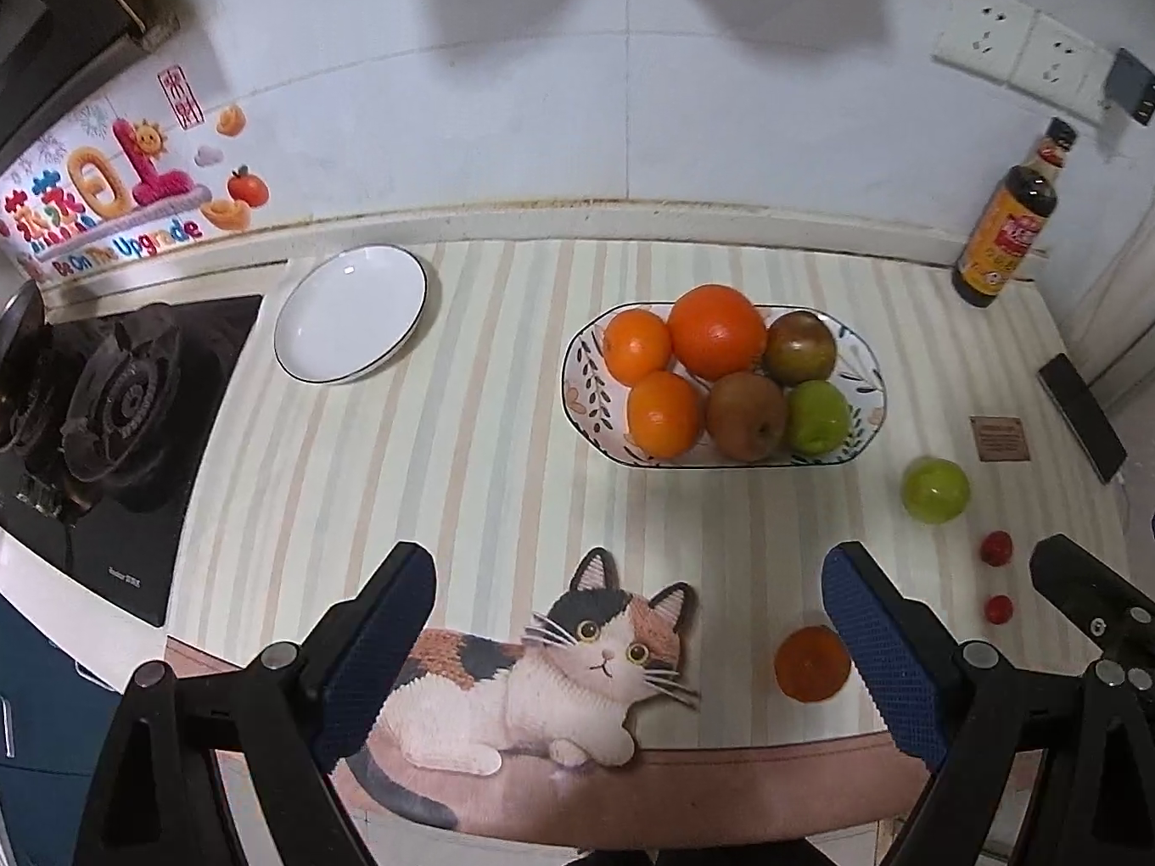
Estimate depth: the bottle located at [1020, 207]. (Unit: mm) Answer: About 383 mm from the camera.
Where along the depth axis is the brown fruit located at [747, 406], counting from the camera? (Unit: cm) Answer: Close to 35.7 cm.
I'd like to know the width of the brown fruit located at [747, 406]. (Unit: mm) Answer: 58 mm or so.
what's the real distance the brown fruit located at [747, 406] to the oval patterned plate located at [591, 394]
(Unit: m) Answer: Close to 0.136 m.
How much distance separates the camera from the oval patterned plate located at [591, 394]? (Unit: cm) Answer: I'd estimate 43.1 cm.
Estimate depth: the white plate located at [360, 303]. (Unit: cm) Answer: I'd estimate 48.9 cm.
